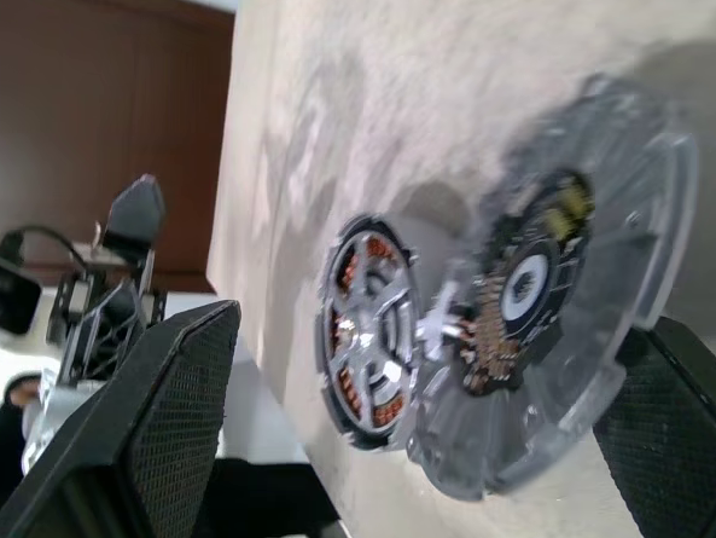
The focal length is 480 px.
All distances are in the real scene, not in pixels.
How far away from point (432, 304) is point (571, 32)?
0.322 ft

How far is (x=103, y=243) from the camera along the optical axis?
295 mm

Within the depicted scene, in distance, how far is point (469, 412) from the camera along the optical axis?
0.394ft

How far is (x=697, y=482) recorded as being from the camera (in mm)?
64

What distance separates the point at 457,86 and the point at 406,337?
11.0cm

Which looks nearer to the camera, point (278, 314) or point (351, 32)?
point (351, 32)

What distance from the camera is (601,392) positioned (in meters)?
0.078

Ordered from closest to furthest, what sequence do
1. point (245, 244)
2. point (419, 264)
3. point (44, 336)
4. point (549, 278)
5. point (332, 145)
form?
point (549, 278) < point (419, 264) < point (44, 336) < point (332, 145) < point (245, 244)

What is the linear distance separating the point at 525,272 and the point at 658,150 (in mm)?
42

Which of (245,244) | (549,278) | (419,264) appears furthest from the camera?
(245,244)

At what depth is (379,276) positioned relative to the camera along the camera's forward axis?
0.192 m

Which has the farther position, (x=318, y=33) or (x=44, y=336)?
(x=318, y=33)

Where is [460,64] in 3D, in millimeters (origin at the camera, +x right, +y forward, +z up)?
(43, 202, 87)

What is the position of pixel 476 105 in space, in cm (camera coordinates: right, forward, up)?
(4.7, 19.1, 6.5)

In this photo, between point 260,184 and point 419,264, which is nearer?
point 419,264

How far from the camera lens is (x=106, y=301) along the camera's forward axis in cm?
22.1

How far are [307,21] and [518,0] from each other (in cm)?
24.4

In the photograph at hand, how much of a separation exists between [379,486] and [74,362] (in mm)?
162

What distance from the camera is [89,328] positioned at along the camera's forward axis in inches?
8.74

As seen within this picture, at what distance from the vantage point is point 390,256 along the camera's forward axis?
0.186m

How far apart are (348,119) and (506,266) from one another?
201 mm

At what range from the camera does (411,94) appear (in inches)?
9.25

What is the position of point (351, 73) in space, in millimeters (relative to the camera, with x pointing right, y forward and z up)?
(-4, 298, 122)
